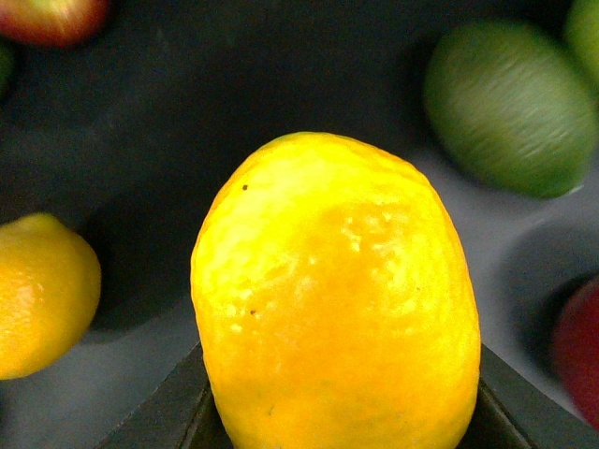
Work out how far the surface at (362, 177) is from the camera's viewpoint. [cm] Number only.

6.6

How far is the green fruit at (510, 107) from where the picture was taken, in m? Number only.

0.151

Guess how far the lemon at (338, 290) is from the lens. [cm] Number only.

5.9

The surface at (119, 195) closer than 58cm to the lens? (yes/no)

yes

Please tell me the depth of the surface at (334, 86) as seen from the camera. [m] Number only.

0.212

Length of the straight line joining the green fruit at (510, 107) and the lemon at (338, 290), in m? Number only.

0.136

